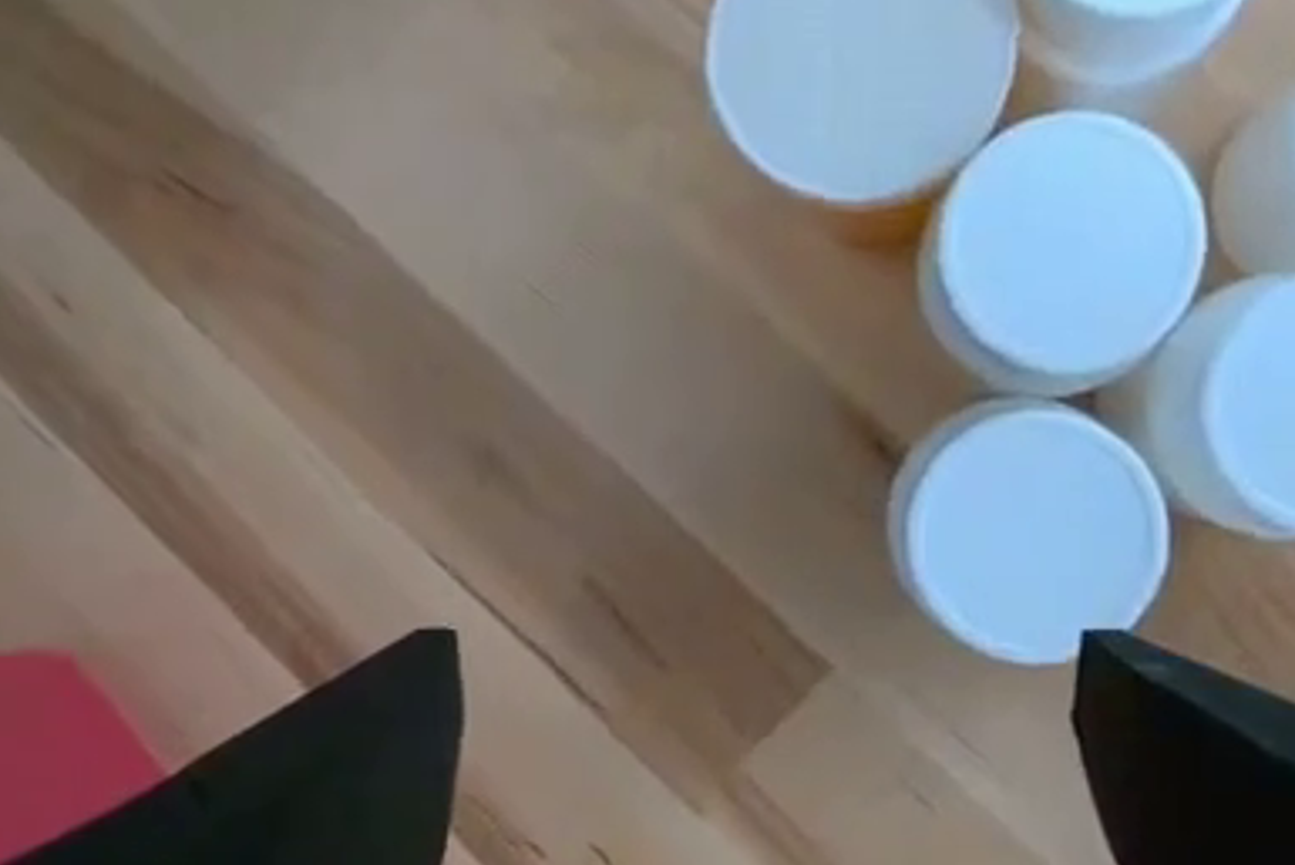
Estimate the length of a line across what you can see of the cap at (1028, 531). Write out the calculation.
True size ≈ 3.5 cm
Opposite edges: (938, 622), (1119, 441)
Size in the image = √((1119 - 938)² + (622 - 441)²) = 256 px
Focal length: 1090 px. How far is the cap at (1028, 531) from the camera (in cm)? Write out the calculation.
Distance from the camera = focal length × true size / size in the image = 1090 × 3.5 / 256 = 14.9 cm
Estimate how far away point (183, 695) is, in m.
0.26
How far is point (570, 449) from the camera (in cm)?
23.9
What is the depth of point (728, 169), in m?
0.23
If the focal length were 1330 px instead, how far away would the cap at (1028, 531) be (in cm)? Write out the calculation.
Distance from the camera = focal length × true size / size in the image = 1330 × 3.5 / 256 = 18.2 cm
